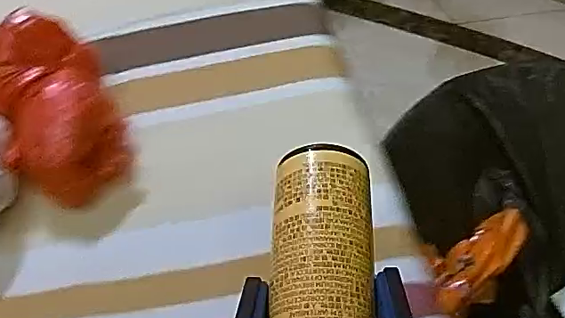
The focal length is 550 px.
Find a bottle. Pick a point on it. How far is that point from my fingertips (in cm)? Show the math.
Where the fingertips would meet: at (319, 301), depth: about 13.1 cm
Bottle: at (320, 281), depth: about 10.9 cm
Ahead = object depth - fingertip depth = 10.9 - 13.1 = -2.2 cm
Right of the fingertips: about 0.0 cm
Down from the fingertips: about -1.0 cm
Straight-line distance = sqrt(ahead^2 + right^2 + down^2) = sqrt((-2.2)^2 + 0.0^2 + (-1.0)^2) = 2.4 cm
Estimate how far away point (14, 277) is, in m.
0.158
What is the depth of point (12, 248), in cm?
16.6
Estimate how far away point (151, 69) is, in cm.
23.1
